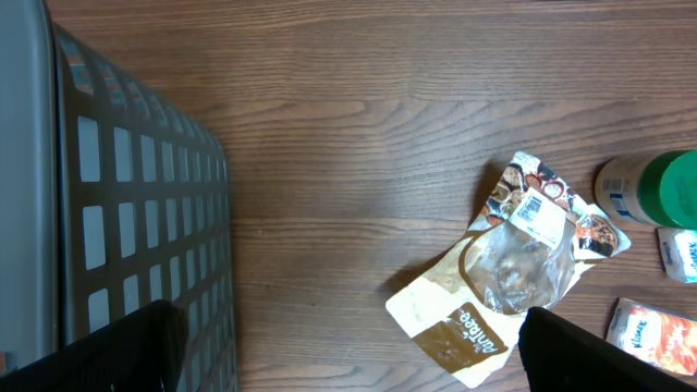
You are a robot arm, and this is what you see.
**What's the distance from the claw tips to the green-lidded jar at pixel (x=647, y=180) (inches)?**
12.7 inches

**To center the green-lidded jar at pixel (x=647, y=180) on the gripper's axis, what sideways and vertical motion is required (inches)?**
right by 9.9 inches and down by 1.7 inches

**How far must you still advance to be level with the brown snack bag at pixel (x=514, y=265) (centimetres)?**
21.4 centimetres

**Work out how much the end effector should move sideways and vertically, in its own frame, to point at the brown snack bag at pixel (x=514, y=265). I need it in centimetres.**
right by 16.4 centimetres and down by 14.2 centimetres

